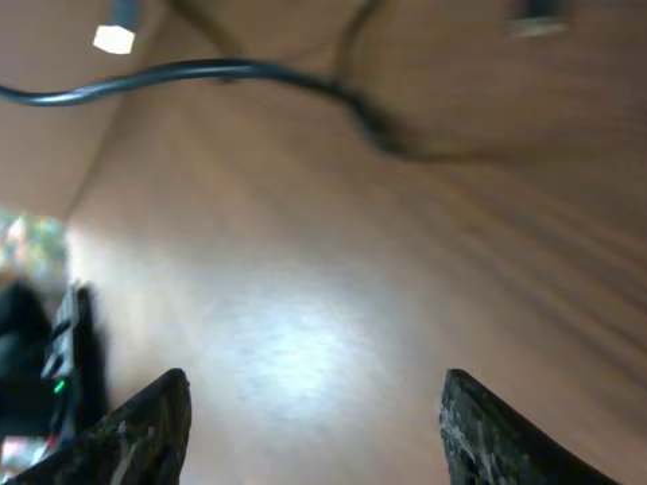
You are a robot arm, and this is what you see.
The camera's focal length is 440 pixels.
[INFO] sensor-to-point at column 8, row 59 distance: 72 cm.
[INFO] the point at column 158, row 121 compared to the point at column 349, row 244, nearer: The point at column 349, row 244.
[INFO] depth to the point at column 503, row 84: 20 cm.
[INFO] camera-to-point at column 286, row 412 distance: 24 cm.
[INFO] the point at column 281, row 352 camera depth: 26 cm.
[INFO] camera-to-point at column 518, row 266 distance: 17 cm.
